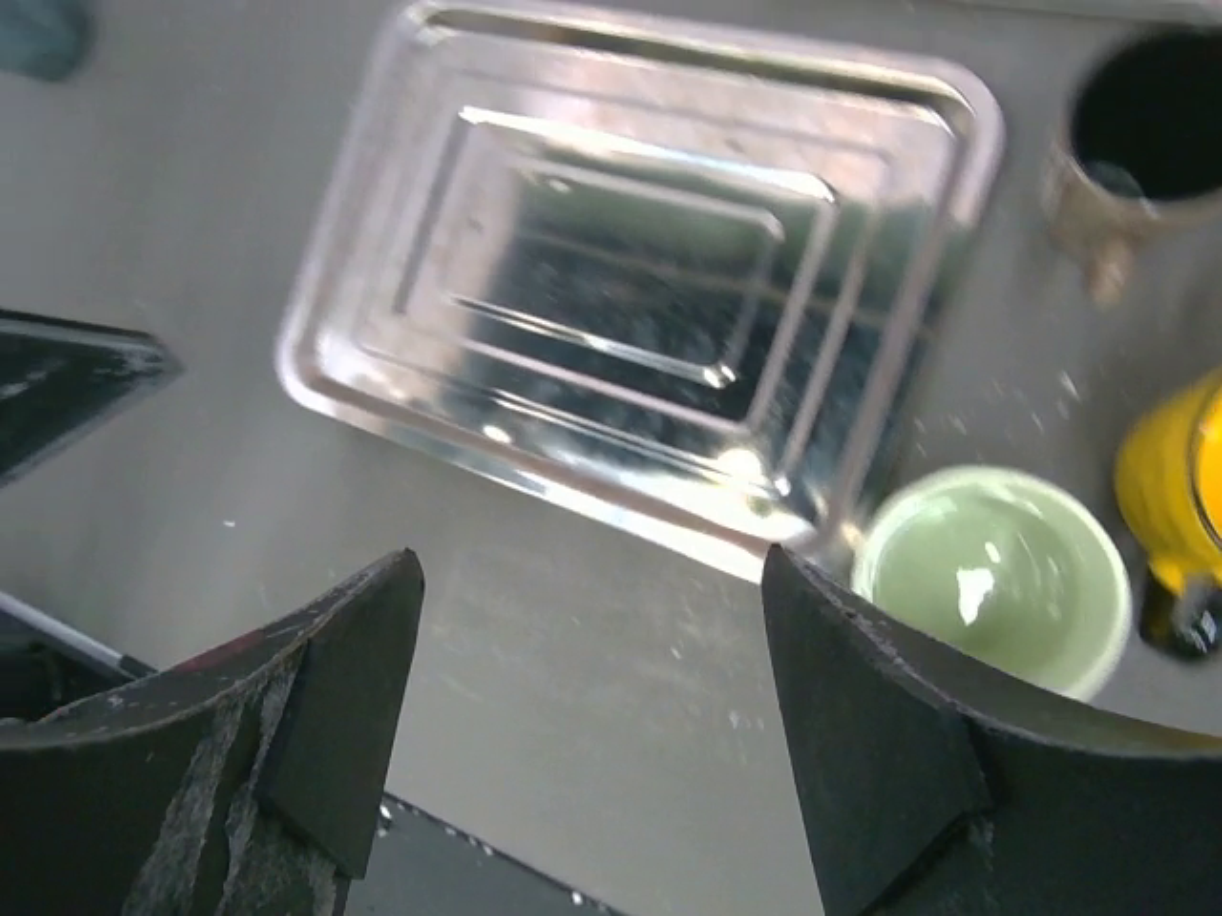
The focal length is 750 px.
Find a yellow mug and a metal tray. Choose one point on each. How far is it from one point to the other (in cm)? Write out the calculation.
Yellow mug: at (1169, 466), depth: about 26.1 cm
Metal tray: at (631, 258), depth: about 39.9 cm
Offset across the image: about 21.7 cm
Depth offset = 39.9 - 26.1 = 13.8 cm
Distance = sqrt(offset across the image^2 + depth offset^2) = sqrt(21.7^2 + 13.8^2) = 25.7 cm
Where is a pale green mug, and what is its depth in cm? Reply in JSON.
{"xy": [982, 558], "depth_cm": 33.1}
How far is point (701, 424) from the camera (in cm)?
38.0
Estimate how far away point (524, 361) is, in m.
0.413
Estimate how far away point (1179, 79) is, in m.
0.265
